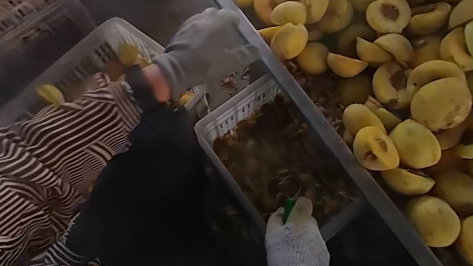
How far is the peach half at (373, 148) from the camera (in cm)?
42.2
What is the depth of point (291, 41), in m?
0.48
